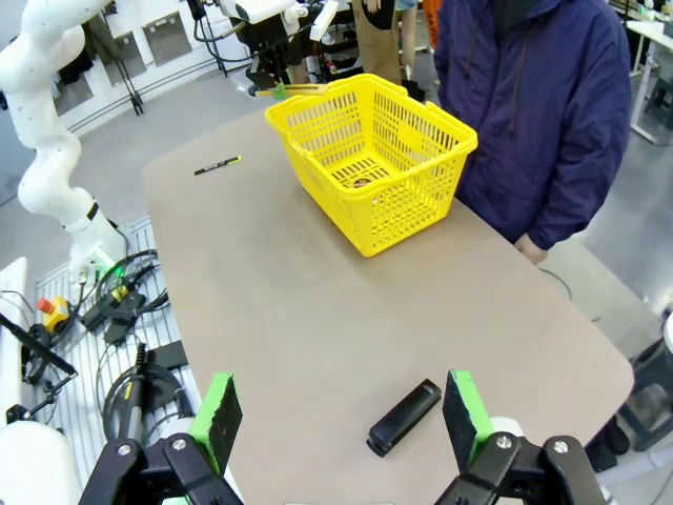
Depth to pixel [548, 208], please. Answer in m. 0.640 m
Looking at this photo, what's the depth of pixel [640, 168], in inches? 80.5 in
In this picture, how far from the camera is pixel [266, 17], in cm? 39.8 cm
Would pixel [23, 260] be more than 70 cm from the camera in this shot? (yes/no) yes
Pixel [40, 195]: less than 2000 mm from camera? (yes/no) yes
